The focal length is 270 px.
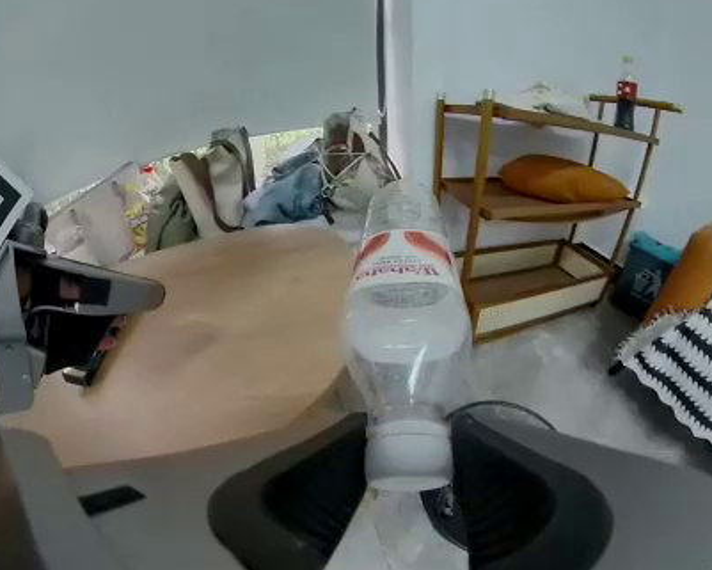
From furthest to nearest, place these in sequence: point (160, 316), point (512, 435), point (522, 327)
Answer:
point (522, 327) > point (160, 316) > point (512, 435)

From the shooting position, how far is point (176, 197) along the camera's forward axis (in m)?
0.663

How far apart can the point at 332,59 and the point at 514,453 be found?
38.25 inches

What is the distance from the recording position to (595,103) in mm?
611

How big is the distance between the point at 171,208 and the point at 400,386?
31.04 inches

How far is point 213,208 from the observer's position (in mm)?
681

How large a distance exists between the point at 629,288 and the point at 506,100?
2.967 ft

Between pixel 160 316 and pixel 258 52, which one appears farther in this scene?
pixel 258 52

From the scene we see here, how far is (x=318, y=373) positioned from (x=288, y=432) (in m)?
0.186

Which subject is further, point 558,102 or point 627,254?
point 627,254

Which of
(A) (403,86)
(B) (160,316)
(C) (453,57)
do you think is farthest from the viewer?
(A) (403,86)

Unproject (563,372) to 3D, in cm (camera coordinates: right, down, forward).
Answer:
(61.6, 27.0, 63.6)

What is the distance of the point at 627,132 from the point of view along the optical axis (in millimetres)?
419

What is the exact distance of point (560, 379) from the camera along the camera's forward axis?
0.621m

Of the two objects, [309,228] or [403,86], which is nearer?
[309,228]

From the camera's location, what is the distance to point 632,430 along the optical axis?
1.399 feet

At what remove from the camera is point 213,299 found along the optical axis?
39.2 centimetres

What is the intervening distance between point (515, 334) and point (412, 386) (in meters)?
0.872

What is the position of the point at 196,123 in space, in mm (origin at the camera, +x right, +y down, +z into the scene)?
(-508, -486, 721)

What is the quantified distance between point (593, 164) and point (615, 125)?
0.315 metres

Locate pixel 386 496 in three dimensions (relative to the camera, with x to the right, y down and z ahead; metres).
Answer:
(0.048, 0.462, 0.496)

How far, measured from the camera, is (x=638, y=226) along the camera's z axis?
0.724 metres

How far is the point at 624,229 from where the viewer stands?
0.631 m
